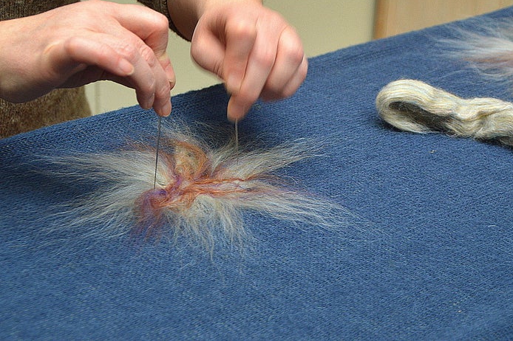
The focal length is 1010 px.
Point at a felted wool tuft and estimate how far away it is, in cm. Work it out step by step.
Location: (194, 189)
Edge pixels: (67, 176), (349, 213)
Apparent span = √((349 - 67)² + (213 - 176)²) = 284 px
True span ≈ 19.1 cm
Depth = focal length × true span / apparent span = 1010 × 19.1 / 284 = 67.9 cm
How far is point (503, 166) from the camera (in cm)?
71.5
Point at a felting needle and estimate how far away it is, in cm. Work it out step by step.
Location: (157, 151)
Edge pixels: (154, 188), (160, 115)
Apparent span = √((160 - 154)² + (188 - 115)²) = 73 px
True span ≈ 5.1 cm
Depth = focal length × true span / apparent span = 1010 × 5.1 / 73 = 70.6 cm
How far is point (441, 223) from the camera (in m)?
0.652
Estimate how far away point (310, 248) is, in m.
0.628
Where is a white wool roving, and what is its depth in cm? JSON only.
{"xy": [484, 123], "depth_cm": 75.2}
